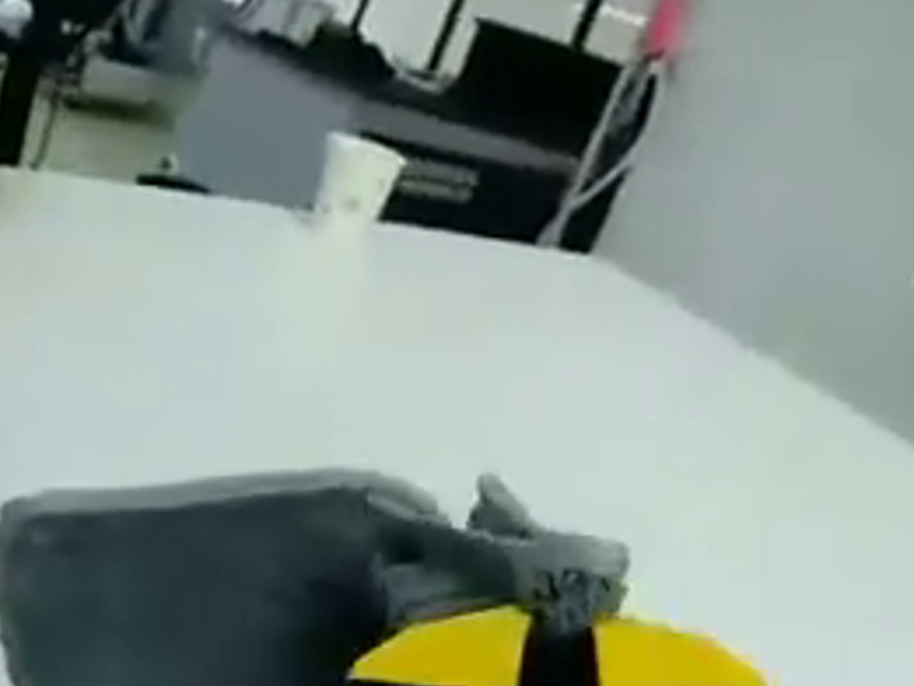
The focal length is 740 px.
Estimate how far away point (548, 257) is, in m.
0.930
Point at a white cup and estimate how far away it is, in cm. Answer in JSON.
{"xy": [358, 169], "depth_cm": 61.8}
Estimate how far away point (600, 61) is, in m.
3.437
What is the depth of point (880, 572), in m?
0.415
